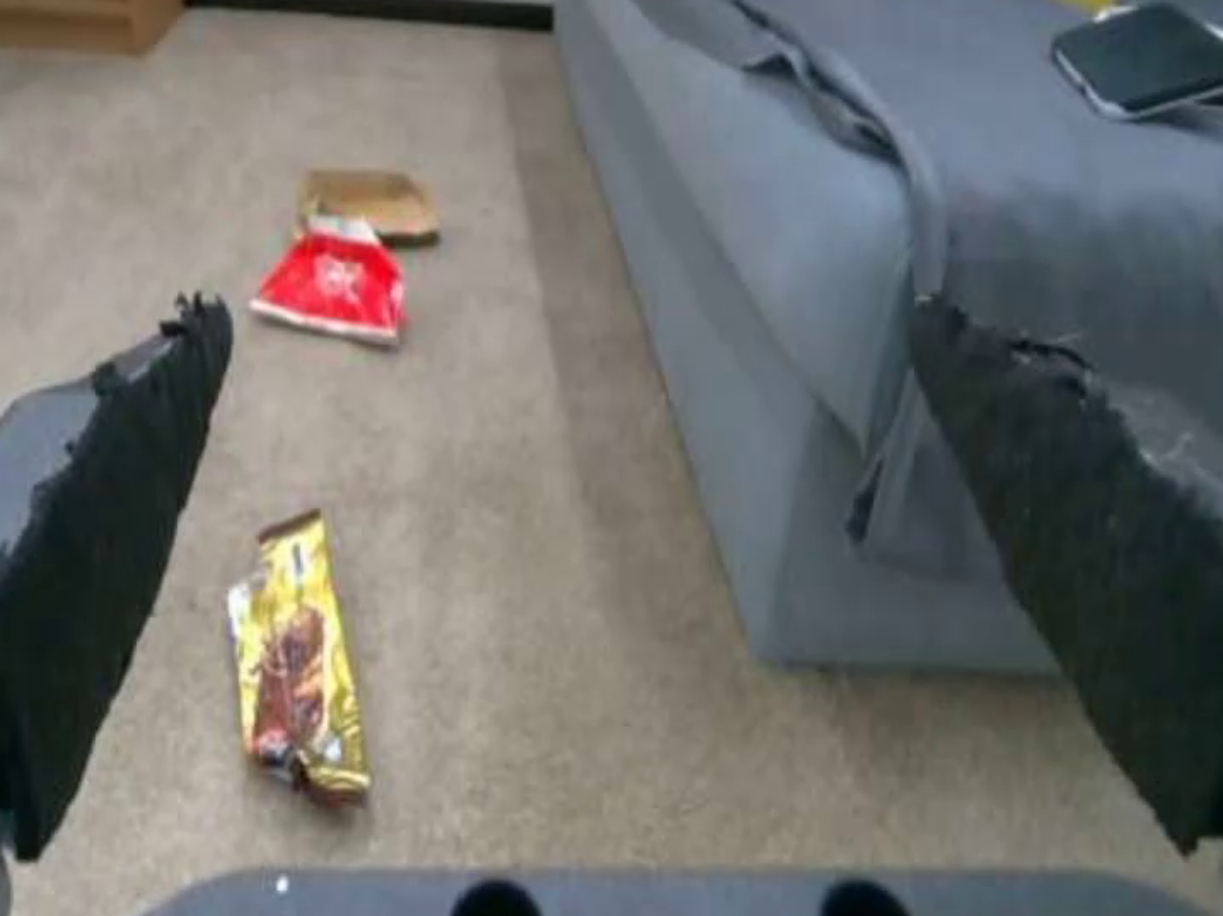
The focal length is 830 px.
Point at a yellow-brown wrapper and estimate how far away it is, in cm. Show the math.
Position in the image: (301, 654)
Endpoints: (270, 527), (311, 792)
Span in the image = sqrt((311 - 270)**2 + (792 - 527)**2) = 268 px
Real span ~ 17.9 cm
Distance = focal length * real span / span in the image = 830 * 17.9 / 268 = 55.4 cm
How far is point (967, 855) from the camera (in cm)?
51.6
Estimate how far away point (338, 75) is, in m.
1.556
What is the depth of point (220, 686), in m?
0.566
